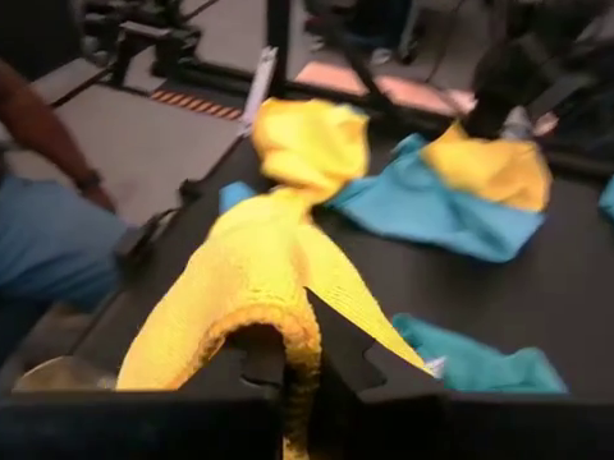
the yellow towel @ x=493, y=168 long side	0.173m
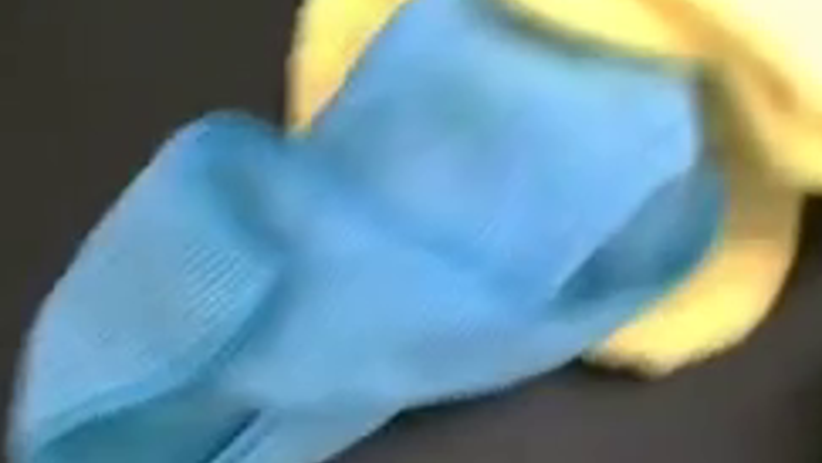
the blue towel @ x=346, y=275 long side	0.172m
